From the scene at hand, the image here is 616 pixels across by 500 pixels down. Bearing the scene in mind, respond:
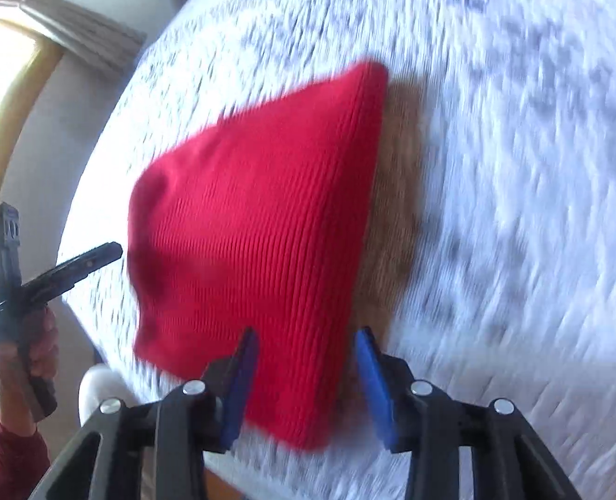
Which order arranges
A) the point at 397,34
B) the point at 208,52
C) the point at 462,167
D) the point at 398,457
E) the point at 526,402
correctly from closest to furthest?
the point at 526,402, the point at 398,457, the point at 462,167, the point at 397,34, the point at 208,52

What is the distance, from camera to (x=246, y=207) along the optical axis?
0.646 ft

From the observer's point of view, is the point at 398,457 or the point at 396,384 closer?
the point at 396,384

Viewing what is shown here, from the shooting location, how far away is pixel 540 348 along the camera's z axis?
10.4 cm

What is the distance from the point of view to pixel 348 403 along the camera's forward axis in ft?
0.52

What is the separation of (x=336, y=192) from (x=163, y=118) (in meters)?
0.38

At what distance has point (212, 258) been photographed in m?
0.20

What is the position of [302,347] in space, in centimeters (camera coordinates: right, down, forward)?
(-0.3, 5.7, 16.1)

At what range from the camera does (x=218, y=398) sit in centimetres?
7.1

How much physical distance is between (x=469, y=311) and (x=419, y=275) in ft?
0.12

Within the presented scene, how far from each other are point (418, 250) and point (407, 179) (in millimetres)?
49

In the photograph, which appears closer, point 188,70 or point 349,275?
point 349,275

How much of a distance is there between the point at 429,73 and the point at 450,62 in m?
0.02

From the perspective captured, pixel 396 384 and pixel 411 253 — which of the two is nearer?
pixel 396 384

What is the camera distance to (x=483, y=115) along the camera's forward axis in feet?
0.51

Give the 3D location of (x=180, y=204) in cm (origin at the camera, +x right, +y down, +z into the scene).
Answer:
(-11.8, -4.3, 24.5)

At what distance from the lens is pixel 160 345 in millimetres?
233

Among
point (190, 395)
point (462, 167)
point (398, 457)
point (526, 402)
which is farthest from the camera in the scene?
point (462, 167)

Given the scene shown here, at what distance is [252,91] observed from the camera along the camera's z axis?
0.29 m

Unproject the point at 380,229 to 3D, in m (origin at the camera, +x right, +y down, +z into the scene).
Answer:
(0.047, -0.014, 0.180)

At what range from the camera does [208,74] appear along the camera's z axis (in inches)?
14.27

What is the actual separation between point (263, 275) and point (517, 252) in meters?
0.15

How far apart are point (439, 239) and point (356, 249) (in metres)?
0.05
